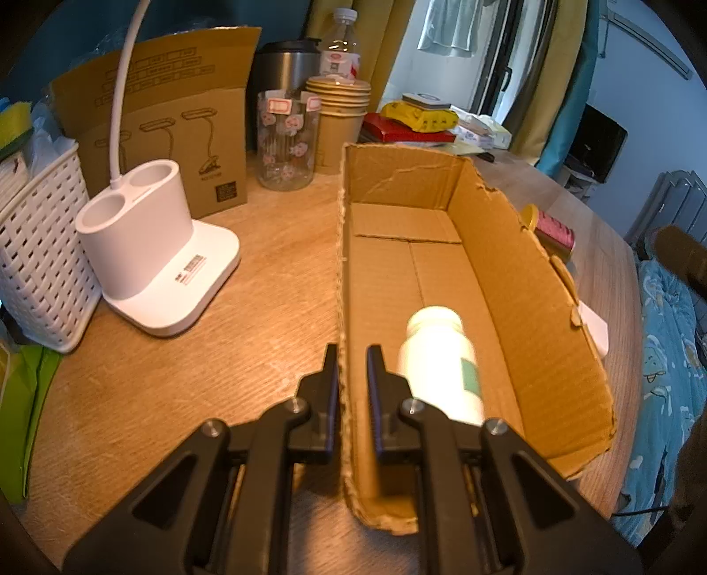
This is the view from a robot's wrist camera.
Seen from the camera, of the cardboard box near (x=522, y=283) and the wooden bench near (x=265, y=274) the further one is the wooden bench.
The range from the camera to the white bottle near (x=440, y=361) is 11 cm.
Measured point to point, the cardboard box near (x=522, y=283) and the white bottle near (x=440, y=361) are 9 cm apart.
The range from the camera to pixel (x=491, y=295) is 19 cm.
Pixel (x=544, y=349) appears at a camera distance of 13 cm.
From the viewpoint of this photo, pixel (x=370, y=189) is 25 cm away.
Pixel (x=178, y=426) sits 11 cm from the camera.
The estimated depth of pixel (x=494, y=351) from the camera is 16 cm.
